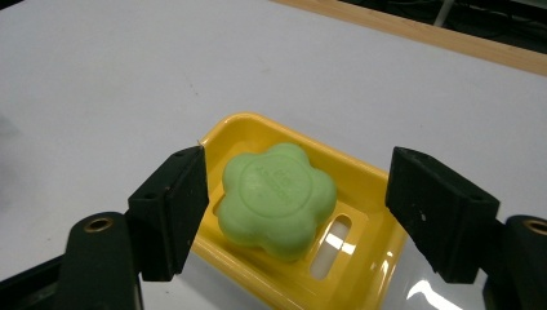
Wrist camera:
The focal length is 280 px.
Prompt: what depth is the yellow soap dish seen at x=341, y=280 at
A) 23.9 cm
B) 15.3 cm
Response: B

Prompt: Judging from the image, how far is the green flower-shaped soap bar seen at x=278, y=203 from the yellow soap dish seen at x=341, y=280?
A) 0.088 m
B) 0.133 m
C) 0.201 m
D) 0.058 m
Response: D

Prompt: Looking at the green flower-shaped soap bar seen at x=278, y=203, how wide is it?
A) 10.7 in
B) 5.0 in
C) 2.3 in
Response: C

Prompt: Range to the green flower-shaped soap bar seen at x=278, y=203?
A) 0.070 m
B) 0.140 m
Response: B

